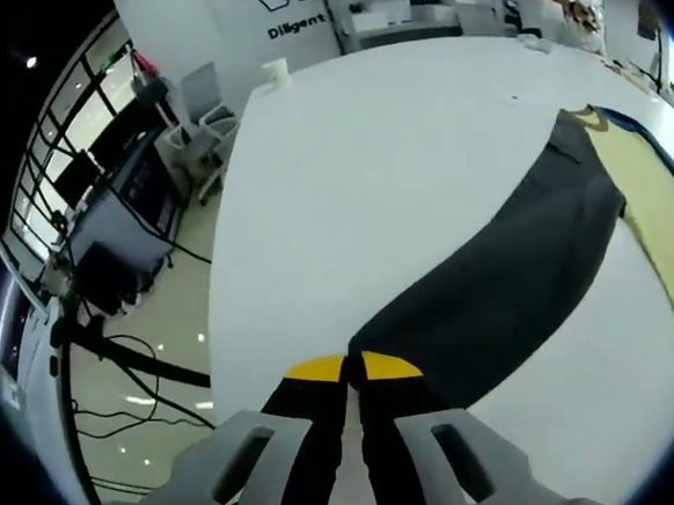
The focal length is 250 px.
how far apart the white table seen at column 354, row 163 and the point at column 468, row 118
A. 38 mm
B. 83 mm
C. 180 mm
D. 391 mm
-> C
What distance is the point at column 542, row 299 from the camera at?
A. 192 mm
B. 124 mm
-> B
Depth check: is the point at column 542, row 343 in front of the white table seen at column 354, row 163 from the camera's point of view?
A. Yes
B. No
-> A
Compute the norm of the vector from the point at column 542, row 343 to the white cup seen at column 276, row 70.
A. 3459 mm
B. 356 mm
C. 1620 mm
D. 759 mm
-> D
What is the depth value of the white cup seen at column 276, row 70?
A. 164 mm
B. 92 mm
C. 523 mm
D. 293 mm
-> C
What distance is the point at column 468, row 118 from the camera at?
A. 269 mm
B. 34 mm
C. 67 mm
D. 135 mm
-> A
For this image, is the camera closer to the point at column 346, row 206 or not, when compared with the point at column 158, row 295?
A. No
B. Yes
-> B
